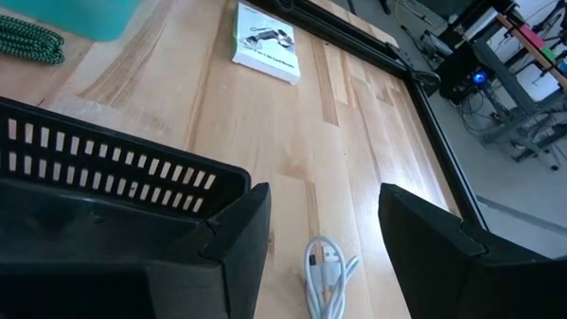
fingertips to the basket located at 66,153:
6.1 inches.
